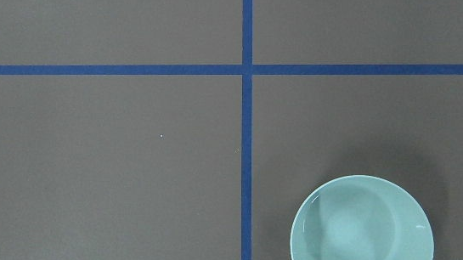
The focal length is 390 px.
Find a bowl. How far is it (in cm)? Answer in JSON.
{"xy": [364, 243], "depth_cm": 37.9}
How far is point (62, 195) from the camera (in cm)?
40.4
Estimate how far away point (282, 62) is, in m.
0.389
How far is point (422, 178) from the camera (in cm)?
37.8
